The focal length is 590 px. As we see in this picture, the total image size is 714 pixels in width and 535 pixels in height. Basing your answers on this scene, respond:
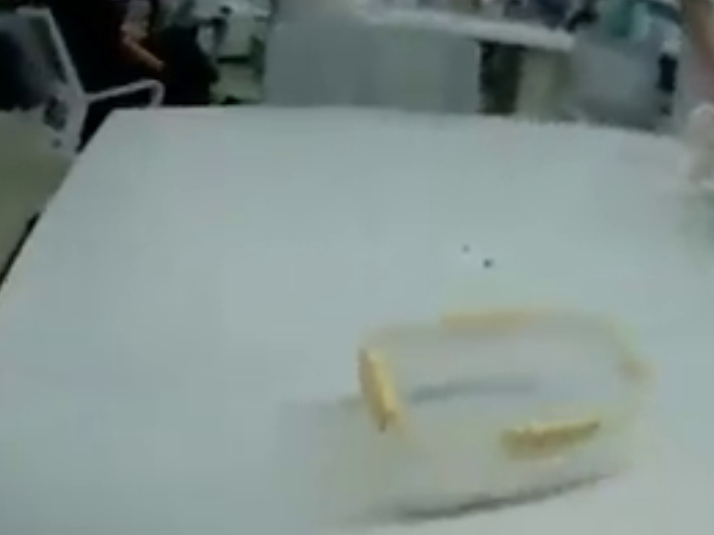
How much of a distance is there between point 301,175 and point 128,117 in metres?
0.434

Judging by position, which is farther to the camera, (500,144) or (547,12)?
(547,12)

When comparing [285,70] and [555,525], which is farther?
[285,70]

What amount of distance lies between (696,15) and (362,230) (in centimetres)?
136.9

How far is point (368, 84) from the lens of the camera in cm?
112.3

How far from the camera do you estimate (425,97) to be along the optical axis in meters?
1.155

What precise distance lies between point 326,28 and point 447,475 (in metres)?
0.950

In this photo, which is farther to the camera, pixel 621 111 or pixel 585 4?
pixel 585 4

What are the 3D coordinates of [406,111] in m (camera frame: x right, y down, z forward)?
(0.093, -0.311, 1.141)

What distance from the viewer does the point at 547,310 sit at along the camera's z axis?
0.538 m

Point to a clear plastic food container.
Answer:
(483, 409)

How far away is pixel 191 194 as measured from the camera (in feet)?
2.324

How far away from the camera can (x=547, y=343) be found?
19.28 inches

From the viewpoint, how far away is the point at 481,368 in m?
0.457

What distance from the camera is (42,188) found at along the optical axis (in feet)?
7.901

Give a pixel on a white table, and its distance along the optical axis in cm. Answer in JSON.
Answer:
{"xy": [392, 208], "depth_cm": 71.6}

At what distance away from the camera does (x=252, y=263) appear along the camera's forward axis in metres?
0.576

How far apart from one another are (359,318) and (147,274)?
21.3 centimetres

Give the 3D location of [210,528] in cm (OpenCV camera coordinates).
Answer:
(-9.1, 14.9, 31.2)
